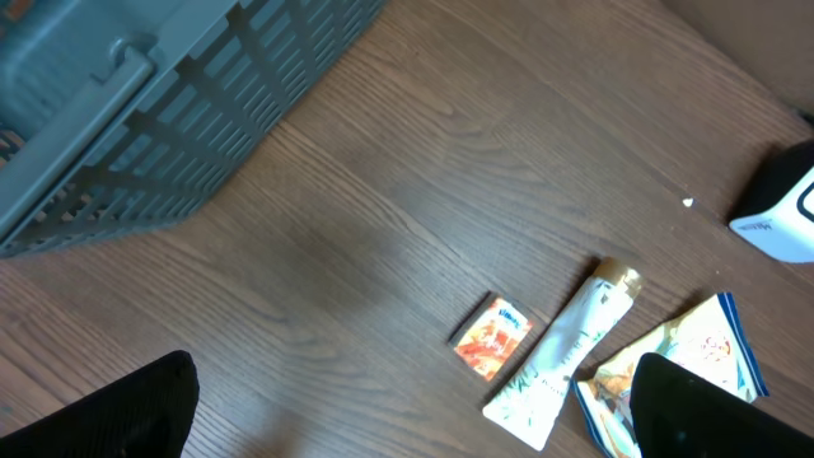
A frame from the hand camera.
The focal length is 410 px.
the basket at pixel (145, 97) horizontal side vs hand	left
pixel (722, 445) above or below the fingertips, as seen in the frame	below
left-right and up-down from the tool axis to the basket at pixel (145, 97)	left by 124 mm, up by 44 mm
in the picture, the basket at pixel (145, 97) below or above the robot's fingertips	above
